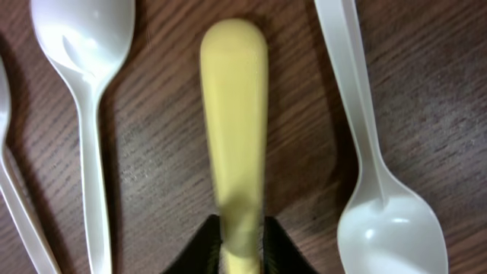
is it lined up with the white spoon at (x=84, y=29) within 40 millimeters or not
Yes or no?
no
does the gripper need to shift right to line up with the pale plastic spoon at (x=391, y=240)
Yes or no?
yes
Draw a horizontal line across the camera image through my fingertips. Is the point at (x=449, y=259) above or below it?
below
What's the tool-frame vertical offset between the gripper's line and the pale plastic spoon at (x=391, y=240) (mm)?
down by 5 millimeters
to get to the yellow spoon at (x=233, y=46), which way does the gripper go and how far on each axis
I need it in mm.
left by 2 millimeters, up by 65 millimeters, forward by 12 millimeters
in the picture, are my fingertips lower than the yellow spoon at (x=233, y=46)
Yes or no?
yes
